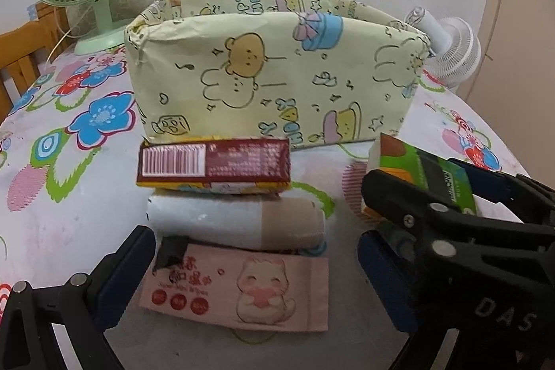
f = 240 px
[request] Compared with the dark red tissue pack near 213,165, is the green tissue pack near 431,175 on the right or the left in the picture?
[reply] right
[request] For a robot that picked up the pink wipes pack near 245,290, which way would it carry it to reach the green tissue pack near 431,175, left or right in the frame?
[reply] right
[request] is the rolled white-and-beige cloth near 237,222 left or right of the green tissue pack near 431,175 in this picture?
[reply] left
